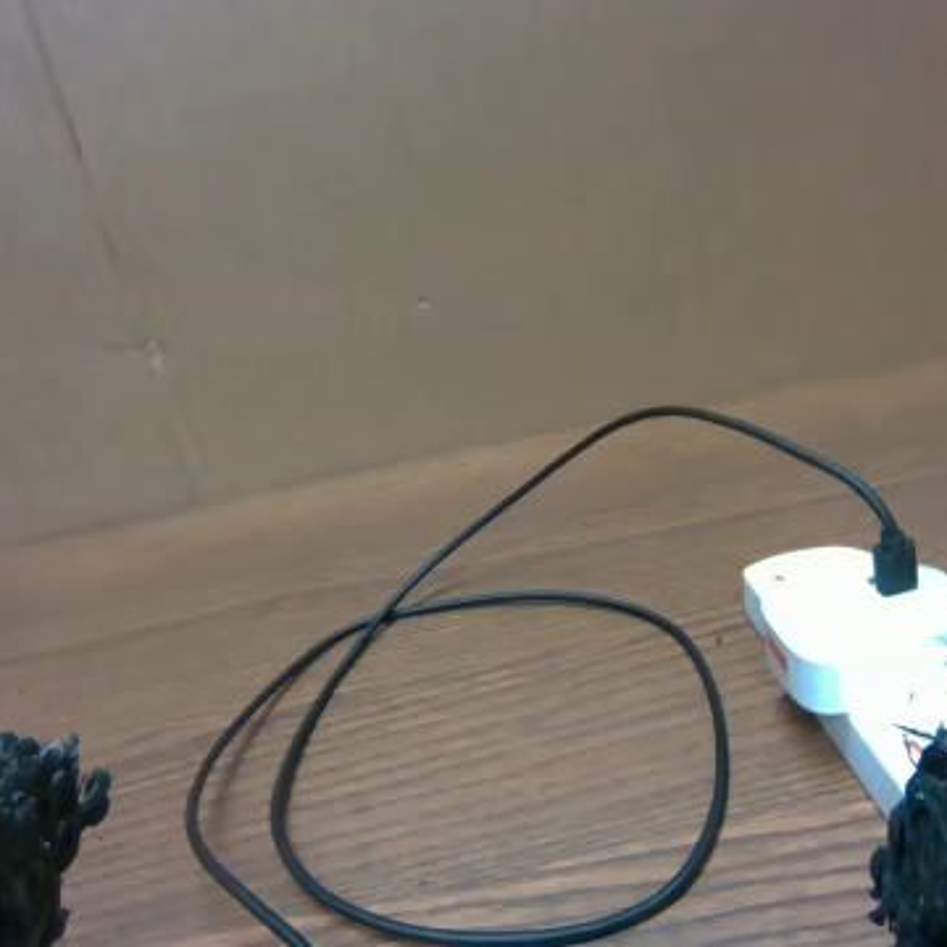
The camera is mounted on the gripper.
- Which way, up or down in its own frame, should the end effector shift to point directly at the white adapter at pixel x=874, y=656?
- Down.
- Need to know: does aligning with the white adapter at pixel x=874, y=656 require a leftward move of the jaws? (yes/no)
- No.
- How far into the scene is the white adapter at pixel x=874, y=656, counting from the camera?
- 29.4 cm.
